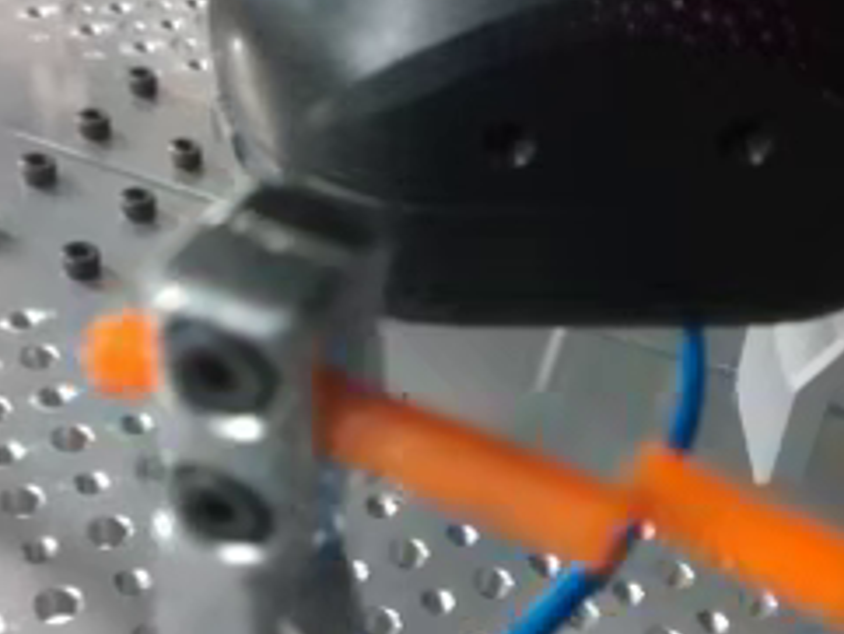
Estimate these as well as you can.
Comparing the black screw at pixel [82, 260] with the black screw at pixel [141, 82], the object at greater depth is the black screw at pixel [141, 82].
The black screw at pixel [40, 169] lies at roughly thirty centimetres from the camera.
